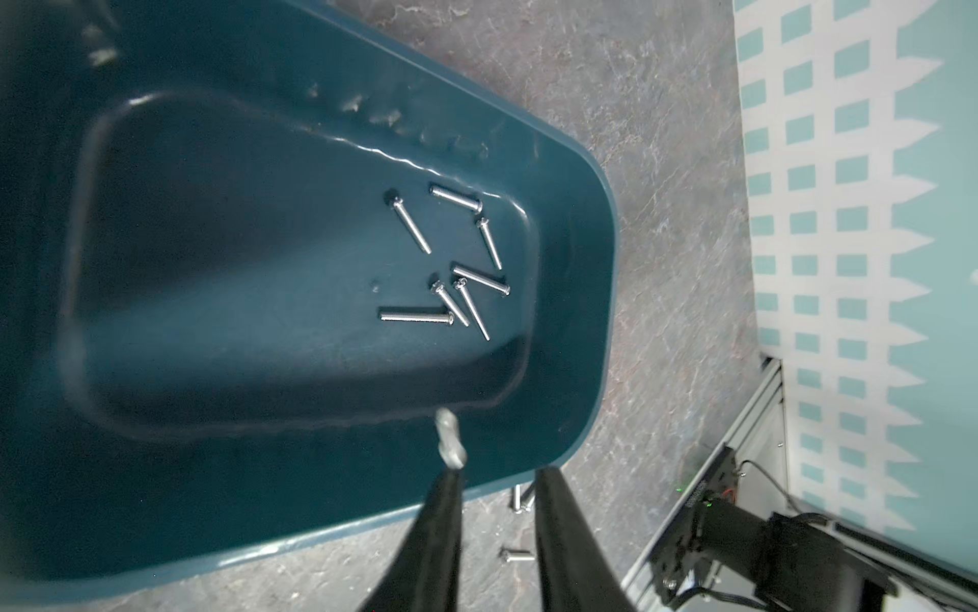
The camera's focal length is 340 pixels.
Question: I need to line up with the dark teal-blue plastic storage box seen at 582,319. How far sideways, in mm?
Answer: Right 56 mm.

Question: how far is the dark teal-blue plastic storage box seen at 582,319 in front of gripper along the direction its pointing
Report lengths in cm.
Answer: 12.1 cm.

